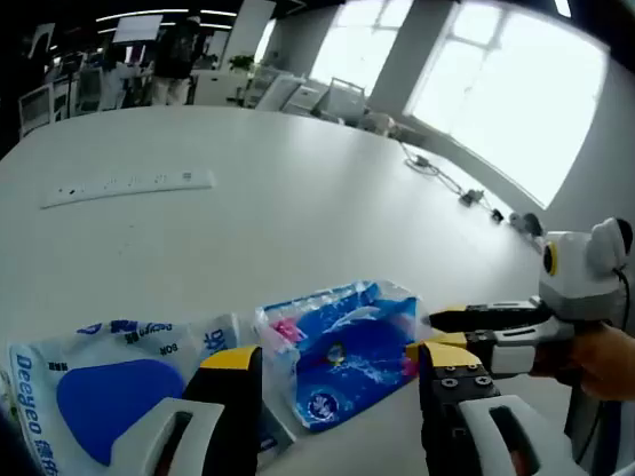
Operator: I'm trying to figure out if the point at (508, 335) or the point at (428, 143) is closer to the camera. Which?
Robot: The point at (508, 335).
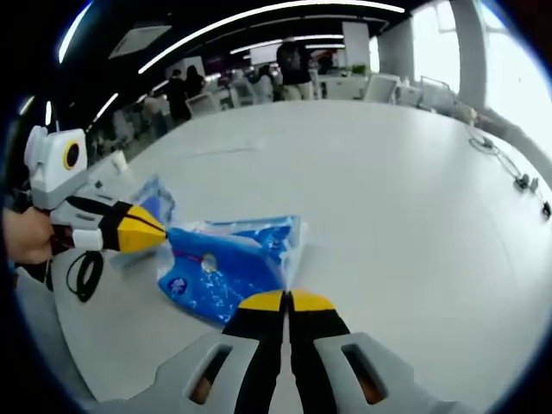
Operator: I'm trying to figure out if the point at (354, 338) or the point at (342, 297) is closer to the camera. Which?
Robot: The point at (354, 338).
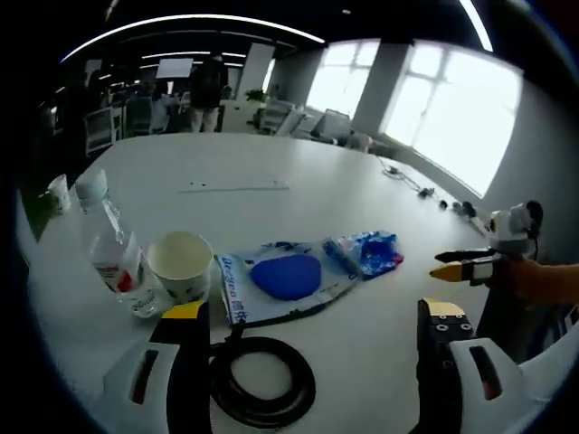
Operator: I'm trying to figure out if the point at (384, 193) or the point at (401, 107) is closer to the camera. Which?
Robot: The point at (384, 193).
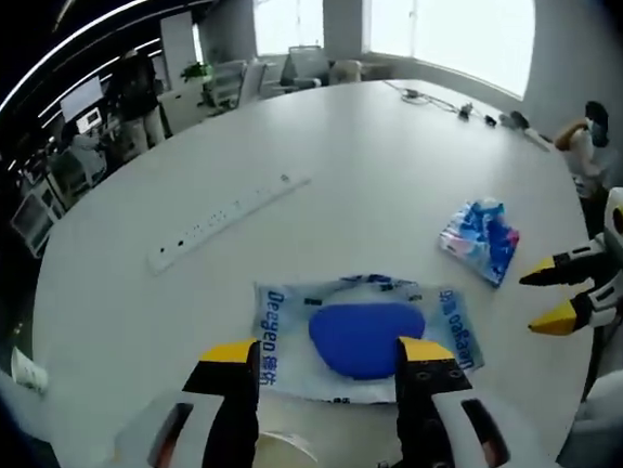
Operator: I'm trying to figure out if the point at (438, 210) or the point at (404, 55) is closer to the camera. Which?
Robot: The point at (438, 210).
